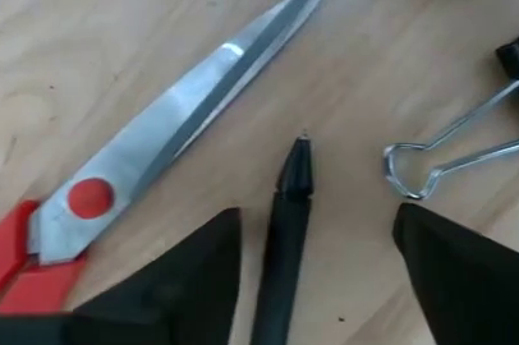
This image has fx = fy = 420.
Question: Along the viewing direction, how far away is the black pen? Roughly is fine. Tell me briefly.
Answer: Estimated at 4 in.

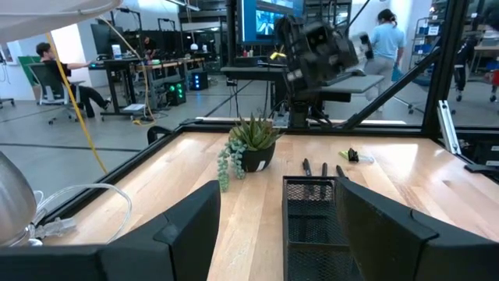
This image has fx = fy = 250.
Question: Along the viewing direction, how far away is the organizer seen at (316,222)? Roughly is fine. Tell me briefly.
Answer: Estimated at 15 in.

